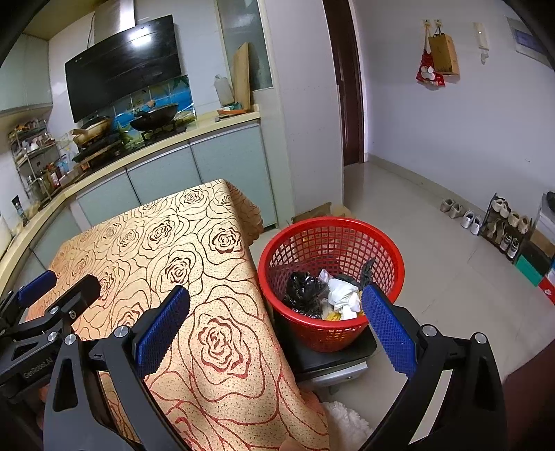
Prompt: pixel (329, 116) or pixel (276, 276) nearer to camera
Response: Pixel (276, 276)

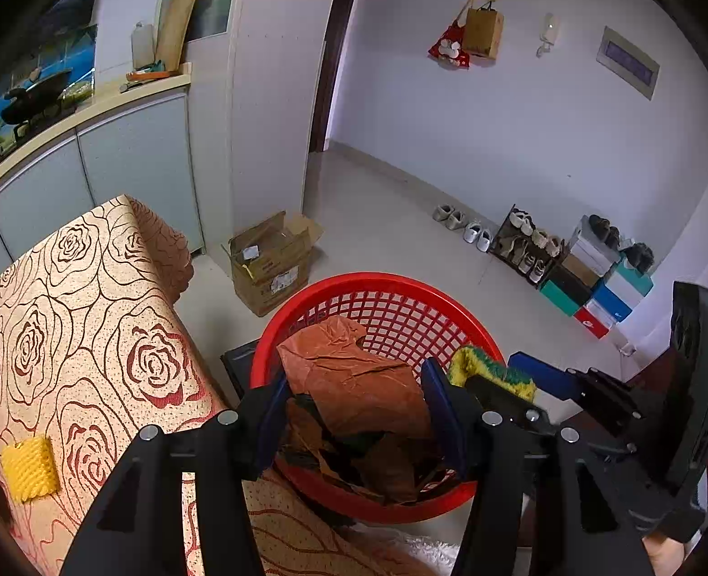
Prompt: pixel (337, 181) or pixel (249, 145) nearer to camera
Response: Pixel (249, 145)

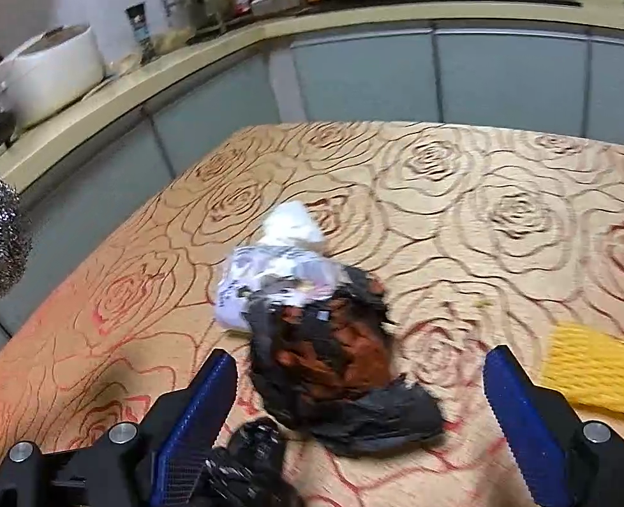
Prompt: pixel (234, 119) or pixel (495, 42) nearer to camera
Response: Pixel (495, 42)

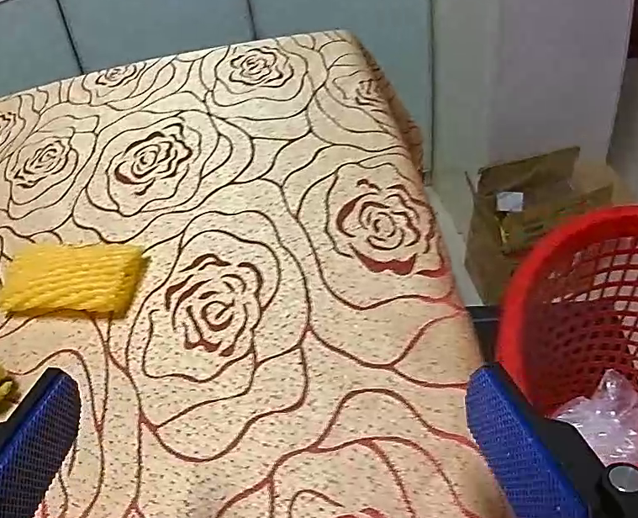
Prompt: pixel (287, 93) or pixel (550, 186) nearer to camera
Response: Pixel (287, 93)

